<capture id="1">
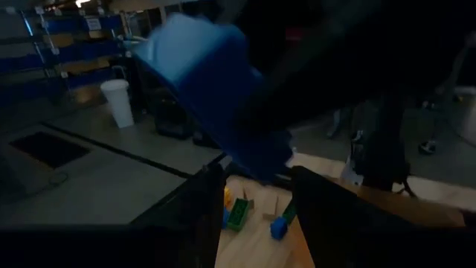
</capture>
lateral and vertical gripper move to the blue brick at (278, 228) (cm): right: 6.5, down: 27.8
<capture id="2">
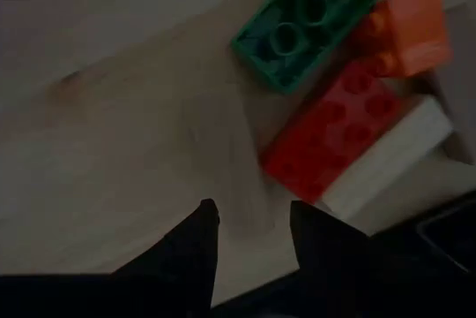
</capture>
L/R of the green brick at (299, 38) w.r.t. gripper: right
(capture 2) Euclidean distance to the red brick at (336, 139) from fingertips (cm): 5.3
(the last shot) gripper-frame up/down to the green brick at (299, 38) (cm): up: 6.3
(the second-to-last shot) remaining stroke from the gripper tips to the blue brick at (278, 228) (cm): 28.6
